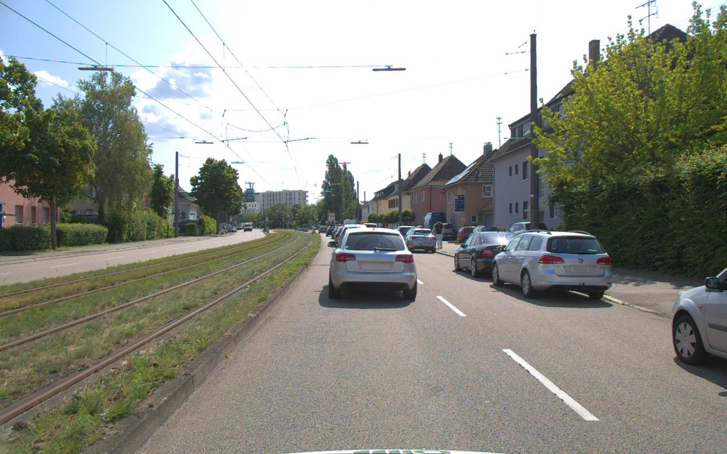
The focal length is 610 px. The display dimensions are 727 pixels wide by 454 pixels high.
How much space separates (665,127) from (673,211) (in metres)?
5.33

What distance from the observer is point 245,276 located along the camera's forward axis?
16.6 meters

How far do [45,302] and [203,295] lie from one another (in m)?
2.72

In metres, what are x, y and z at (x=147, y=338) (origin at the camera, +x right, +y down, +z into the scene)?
(-2.68, 1.32, 7.39)

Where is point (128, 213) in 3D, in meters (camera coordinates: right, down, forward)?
(-22.86, -0.85, 58.00)

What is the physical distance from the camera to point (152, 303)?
10716 mm

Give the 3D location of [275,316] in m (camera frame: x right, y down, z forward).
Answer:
(-1.57, 1.48, 10.16)

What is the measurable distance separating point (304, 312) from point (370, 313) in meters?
1.14

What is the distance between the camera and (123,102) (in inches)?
2206

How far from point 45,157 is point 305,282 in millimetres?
28123

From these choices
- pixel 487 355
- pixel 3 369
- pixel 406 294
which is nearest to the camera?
pixel 3 369

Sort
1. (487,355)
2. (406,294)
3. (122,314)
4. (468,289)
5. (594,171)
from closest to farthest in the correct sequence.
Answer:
(487,355), (122,314), (406,294), (468,289), (594,171)

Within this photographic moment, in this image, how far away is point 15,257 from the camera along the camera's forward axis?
105 ft

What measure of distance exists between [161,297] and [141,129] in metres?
51.7

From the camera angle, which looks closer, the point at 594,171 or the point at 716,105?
the point at 716,105

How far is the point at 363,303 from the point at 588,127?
44.7 feet

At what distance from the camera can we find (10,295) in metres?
12.4

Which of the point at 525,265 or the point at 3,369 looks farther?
the point at 525,265

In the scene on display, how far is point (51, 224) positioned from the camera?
42.0 meters

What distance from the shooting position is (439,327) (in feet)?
30.7

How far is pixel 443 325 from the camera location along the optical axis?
31.5 ft

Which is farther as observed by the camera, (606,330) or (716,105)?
(716,105)

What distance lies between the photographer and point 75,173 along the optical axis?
39636mm
